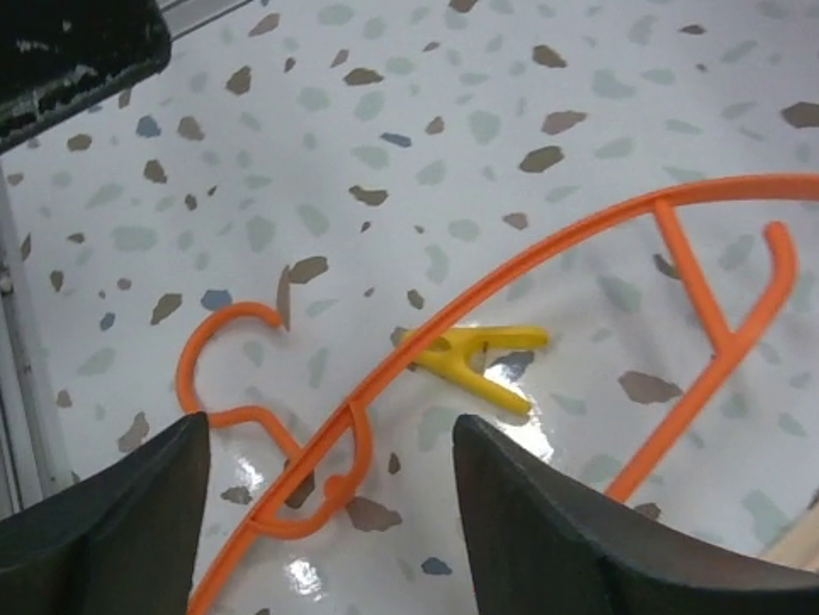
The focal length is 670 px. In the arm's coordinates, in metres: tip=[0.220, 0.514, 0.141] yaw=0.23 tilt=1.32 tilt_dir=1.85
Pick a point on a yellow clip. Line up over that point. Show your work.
Yellow clip: at (446, 357)
Where the gripper would land: (402, 527)
Offset right in the picture ≈ 0.022 m
Offset up in the picture ≈ 0.063 m
Picture right, in the arm's axes = (cos(yaw), sin(yaw)) = (cos(0.23), sin(0.23)) = (0.974, 0.228)
Picture up, in the arm's axes = (-sin(yaw), cos(yaw)) = (-0.228, 0.974)
Move = offset right * picture right + offset up * picture up = 0.022 * (0.974, 0.228) + 0.063 * (-0.228, 0.974) = (0.007, 0.066) m
Goal = tip + move = (0.220, 0.514) + (0.007, 0.066) = (0.227, 0.580) m
Length of the move = sqrt(0.007^2 + 0.066^2) = 0.066 m
Lined up already (within 0.02 m)? 0.066 >= 0.02, so no
